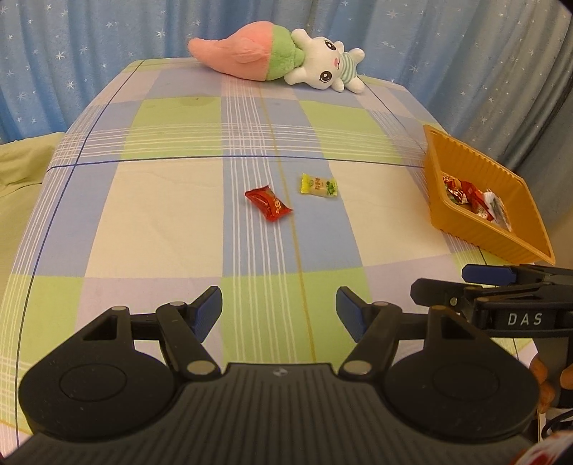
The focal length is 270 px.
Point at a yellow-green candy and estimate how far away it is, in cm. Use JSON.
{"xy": [319, 185], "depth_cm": 33.0}
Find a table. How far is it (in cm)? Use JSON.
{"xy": [161, 215], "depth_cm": 28.0}
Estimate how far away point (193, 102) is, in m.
0.426
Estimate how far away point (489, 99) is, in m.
0.849
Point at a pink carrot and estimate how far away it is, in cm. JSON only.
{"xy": [272, 57], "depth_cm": 43.5}
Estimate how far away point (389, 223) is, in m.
0.326
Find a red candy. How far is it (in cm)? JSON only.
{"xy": [269, 203], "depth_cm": 29.1}
